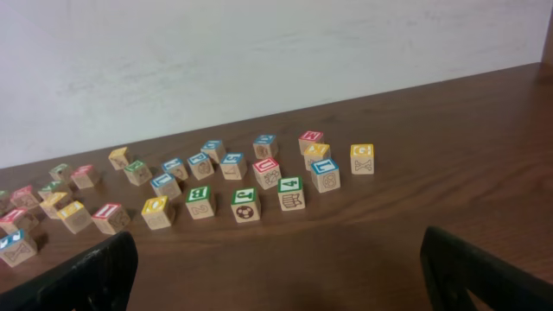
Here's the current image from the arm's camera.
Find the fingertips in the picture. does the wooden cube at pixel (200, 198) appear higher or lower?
Higher
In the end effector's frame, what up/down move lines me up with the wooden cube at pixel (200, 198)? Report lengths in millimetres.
Down 130 mm
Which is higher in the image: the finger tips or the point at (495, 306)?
The finger tips
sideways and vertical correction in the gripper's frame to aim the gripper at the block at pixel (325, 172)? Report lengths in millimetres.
Right 64 mm and down 98 mm
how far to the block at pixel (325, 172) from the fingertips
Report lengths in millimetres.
270 mm
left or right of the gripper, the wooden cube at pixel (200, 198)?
Left
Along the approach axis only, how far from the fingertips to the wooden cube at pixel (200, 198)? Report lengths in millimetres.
231 mm
